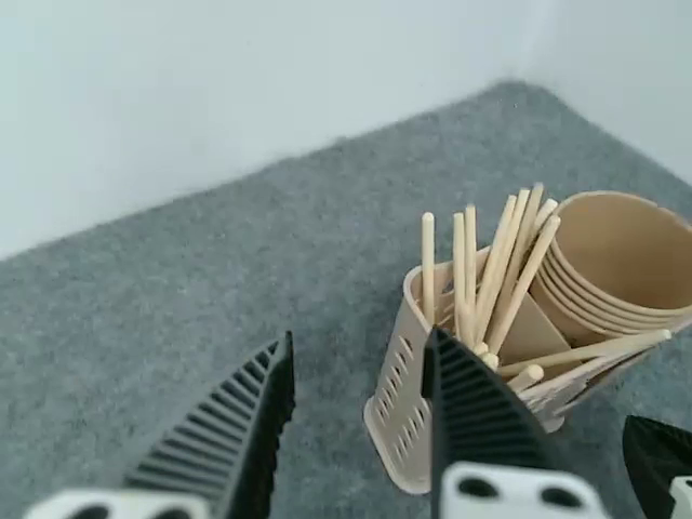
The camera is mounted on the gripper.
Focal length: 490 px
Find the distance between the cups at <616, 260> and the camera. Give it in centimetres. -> Somewhere near 31 centimetres.
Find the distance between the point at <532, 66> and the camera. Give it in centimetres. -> Somewhere near 67 centimetres.
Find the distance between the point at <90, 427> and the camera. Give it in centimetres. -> Somewhere near 33 centimetres.
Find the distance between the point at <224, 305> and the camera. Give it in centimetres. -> Somewhere near 40 centimetres.
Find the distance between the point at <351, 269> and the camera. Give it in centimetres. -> Somewhere near 43 centimetres.
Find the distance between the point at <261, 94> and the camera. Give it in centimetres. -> Somewhere near 46 centimetres.
